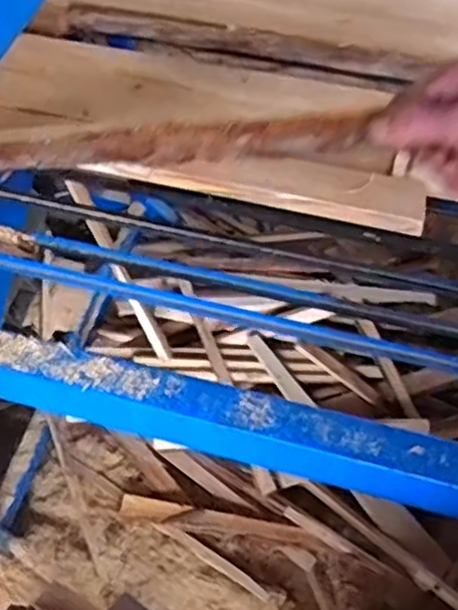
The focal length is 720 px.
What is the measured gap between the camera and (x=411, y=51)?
0.830 meters

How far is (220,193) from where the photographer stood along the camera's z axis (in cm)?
70.5

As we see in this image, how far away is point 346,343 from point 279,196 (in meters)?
0.165

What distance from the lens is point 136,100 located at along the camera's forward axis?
76.6 centimetres

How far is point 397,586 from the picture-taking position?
1287 mm

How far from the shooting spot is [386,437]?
56.8 centimetres

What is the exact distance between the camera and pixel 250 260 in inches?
59.86

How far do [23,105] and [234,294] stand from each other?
2.744 ft

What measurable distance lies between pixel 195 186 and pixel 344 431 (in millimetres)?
284

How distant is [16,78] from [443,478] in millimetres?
609

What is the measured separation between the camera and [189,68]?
0.809m

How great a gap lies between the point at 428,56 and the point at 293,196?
0.898 ft

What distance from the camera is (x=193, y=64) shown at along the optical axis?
81.7 cm

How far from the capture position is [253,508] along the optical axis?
135.9 centimetres

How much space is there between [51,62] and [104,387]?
41.9 centimetres

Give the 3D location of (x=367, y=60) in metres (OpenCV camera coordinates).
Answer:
(0.150, -0.264, 0.809)

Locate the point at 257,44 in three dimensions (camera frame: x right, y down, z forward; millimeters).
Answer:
(31, -291, 836)

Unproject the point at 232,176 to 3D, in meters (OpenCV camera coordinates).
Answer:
(0.002, -0.120, 0.696)
